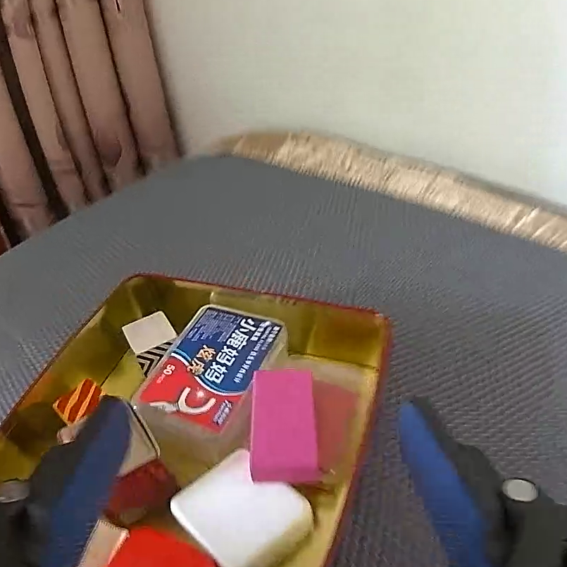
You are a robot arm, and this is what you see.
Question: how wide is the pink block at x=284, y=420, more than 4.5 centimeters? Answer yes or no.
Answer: no

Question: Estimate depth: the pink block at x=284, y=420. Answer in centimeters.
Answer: about 19.1 centimeters

